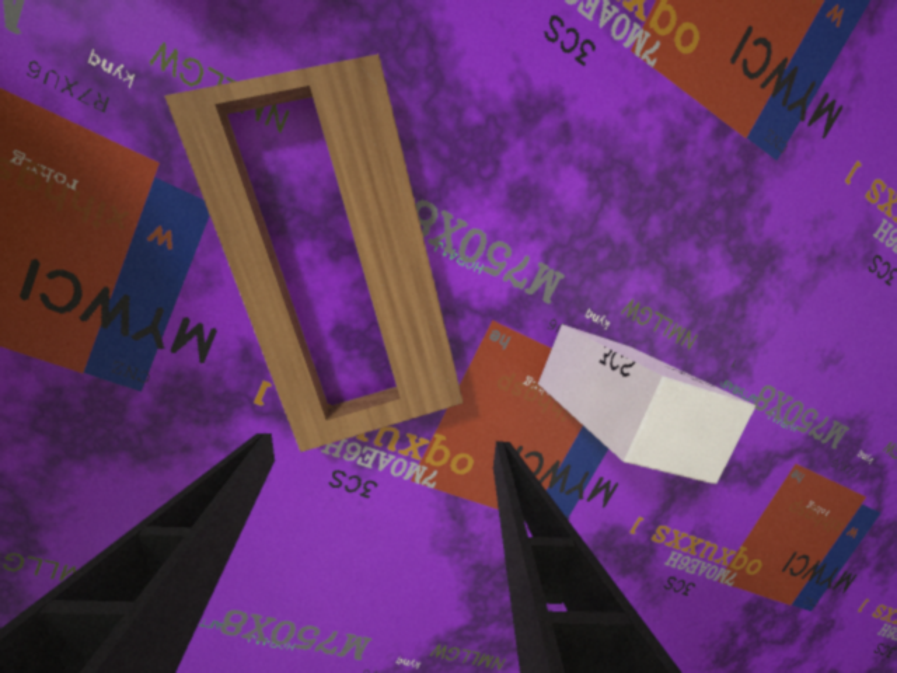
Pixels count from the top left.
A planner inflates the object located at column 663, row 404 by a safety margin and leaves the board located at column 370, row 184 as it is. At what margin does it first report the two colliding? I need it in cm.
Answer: 4.2
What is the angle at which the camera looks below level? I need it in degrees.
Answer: 71
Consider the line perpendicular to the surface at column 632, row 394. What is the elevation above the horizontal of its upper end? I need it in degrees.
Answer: 0
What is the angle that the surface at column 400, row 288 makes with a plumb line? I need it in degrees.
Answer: 90
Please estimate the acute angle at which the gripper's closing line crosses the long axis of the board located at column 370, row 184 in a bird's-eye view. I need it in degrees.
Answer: 74
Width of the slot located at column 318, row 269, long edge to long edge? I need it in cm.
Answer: 3.3
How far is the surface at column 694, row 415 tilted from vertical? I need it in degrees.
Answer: 90
